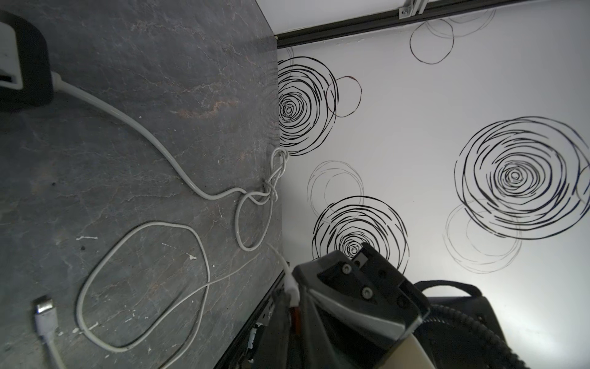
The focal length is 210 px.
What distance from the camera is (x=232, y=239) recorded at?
1.307 ft

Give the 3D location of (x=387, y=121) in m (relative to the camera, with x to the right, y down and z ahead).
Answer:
(0.301, -0.196, 0.661)

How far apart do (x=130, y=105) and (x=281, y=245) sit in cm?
55.2

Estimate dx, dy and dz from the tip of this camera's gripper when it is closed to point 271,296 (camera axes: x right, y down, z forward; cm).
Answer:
(-6.1, 24.0, 48.5)

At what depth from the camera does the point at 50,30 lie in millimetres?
159

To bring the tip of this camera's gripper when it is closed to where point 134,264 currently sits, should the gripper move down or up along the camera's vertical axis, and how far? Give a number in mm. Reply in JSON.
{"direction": "down", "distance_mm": 26}

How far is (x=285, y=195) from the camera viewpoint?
0.745 metres

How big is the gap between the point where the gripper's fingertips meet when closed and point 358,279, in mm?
76

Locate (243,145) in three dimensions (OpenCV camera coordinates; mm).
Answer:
(-108, -83, 447)

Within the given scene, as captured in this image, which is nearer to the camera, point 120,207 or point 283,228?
point 120,207

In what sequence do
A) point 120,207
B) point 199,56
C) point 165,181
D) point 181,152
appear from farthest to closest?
point 199,56
point 181,152
point 165,181
point 120,207

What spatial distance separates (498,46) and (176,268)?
0.936 metres

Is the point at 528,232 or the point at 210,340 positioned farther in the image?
the point at 528,232

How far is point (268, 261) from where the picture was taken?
1.874ft

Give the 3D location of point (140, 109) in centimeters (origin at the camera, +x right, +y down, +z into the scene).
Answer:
(-16.8, -8.0, 22.7)

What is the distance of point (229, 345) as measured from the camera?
0.389m

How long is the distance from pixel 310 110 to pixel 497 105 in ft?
1.778

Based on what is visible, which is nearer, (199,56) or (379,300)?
(379,300)

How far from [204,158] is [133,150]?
4.45 inches

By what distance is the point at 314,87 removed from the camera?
2.328 ft

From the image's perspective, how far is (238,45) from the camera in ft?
1.422

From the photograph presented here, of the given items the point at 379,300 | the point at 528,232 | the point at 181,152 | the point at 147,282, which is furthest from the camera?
the point at 528,232

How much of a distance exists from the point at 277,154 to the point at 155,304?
427mm

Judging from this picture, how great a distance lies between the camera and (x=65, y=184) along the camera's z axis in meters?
0.166

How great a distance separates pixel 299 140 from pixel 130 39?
21.51 inches

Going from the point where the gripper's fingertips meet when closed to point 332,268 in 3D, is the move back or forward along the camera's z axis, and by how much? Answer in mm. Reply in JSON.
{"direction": "forward", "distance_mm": 57}

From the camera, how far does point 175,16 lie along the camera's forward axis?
275mm
